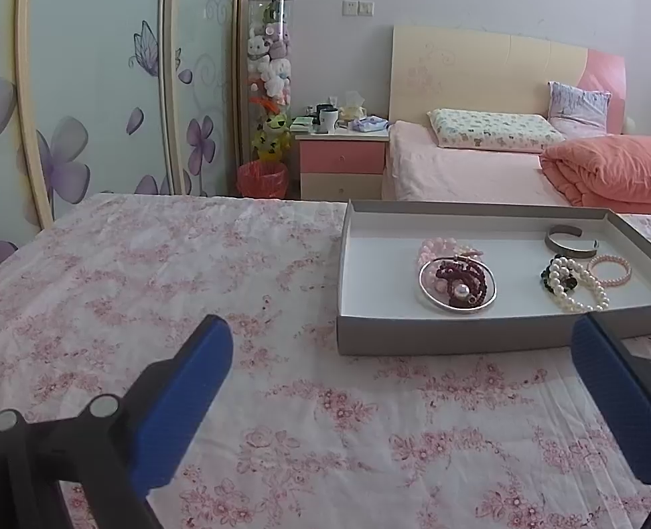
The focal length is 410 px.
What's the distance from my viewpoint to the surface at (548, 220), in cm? approximately 43.1 centimeters
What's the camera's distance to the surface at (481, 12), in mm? approximately 1843 millimeters
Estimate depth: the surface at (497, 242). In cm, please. approximately 42.0 centimeters
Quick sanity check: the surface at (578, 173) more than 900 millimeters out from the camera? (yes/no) yes
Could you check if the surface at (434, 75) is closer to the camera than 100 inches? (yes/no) yes
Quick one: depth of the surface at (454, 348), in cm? approximately 27.6 centimeters
